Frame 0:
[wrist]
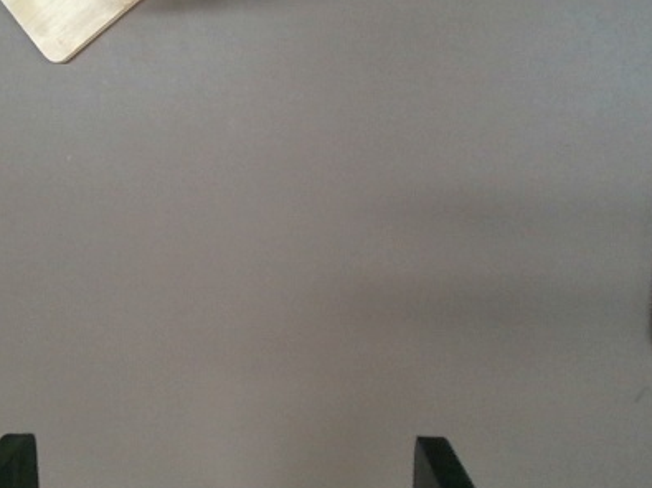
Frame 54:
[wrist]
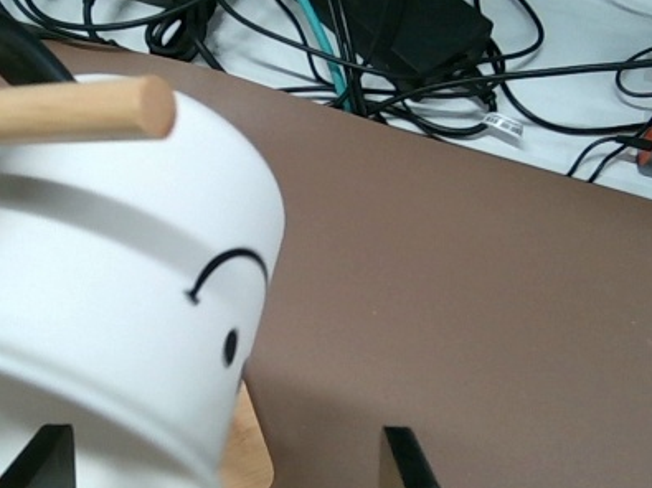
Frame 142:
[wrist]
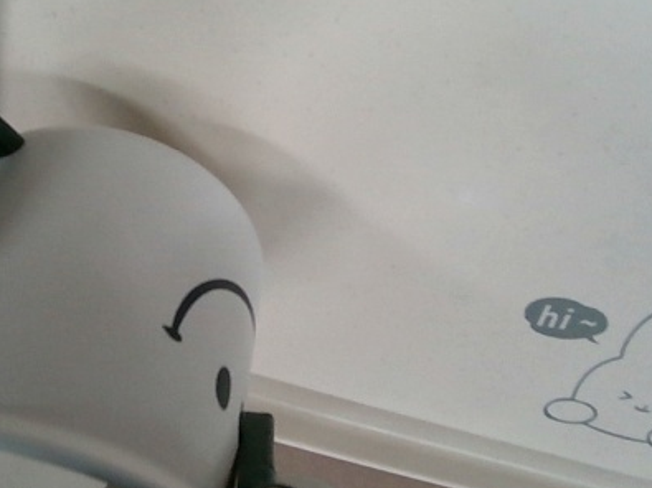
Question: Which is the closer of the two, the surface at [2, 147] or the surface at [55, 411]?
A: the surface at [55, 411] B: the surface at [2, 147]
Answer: A

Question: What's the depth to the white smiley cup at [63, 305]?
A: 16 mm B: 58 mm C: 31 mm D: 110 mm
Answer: D

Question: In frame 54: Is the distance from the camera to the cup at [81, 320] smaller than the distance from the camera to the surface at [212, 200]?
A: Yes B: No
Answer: A

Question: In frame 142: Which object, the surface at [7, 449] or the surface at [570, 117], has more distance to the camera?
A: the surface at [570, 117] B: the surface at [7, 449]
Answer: A

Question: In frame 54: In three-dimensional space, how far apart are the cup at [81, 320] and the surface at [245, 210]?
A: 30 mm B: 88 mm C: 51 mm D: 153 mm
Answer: C

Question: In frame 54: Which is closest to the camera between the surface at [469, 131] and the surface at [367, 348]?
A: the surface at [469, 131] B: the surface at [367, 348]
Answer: B

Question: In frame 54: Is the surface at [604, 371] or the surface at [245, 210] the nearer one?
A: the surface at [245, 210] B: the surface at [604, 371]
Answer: A

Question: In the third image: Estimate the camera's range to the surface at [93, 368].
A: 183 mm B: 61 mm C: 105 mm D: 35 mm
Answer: C

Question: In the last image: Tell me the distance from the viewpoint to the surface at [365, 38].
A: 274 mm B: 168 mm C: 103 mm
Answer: B

